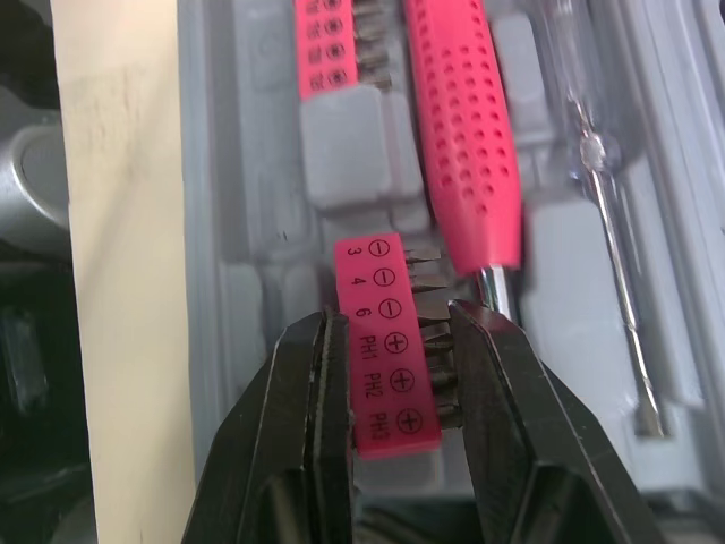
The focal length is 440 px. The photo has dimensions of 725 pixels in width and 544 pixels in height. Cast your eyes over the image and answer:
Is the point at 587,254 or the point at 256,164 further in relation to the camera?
the point at 256,164

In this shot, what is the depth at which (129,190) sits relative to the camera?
0.135m

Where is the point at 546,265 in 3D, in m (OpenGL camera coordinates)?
(0.041, 0.001, -0.097)

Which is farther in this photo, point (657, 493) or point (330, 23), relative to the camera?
point (330, 23)

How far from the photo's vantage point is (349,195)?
107 millimetres

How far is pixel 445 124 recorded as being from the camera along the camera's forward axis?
4.12 inches

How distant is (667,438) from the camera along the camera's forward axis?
9.0 cm

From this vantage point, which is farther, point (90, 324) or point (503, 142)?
point (90, 324)

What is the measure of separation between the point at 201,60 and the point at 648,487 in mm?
153

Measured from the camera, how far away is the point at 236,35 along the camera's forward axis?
0.129 m

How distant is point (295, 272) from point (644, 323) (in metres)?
0.079

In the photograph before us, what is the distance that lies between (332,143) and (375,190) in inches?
0.64

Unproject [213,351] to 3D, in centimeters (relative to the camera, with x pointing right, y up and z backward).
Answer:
(-3.5, -2.0, -10.7)

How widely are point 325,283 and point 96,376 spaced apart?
74 millimetres

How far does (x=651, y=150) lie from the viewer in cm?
9.5

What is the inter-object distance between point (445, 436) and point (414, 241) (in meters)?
0.046

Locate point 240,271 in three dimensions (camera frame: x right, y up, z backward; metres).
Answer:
(-0.030, -0.001, -0.113)

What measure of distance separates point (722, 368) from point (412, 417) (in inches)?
2.40

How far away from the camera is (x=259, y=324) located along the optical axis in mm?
110

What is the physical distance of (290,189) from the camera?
4.66 inches

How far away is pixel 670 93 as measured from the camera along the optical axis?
9.5 centimetres
